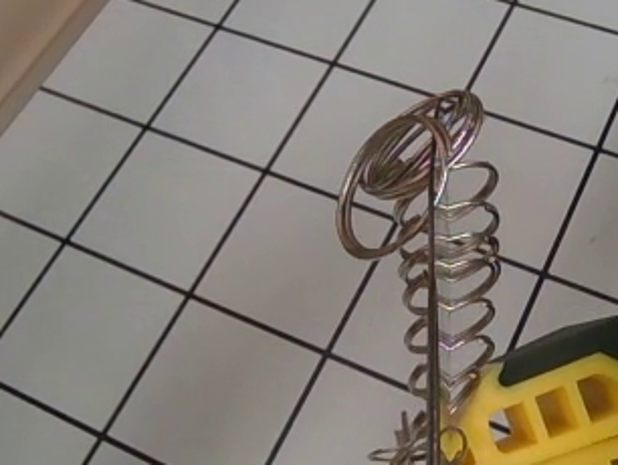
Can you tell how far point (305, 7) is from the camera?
Approximately 62.5cm

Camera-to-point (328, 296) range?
Approximately 50.3cm

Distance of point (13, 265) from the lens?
Approximately 56.0cm

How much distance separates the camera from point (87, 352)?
Approximately 51.7cm

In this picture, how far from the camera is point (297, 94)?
Approximately 58.6cm

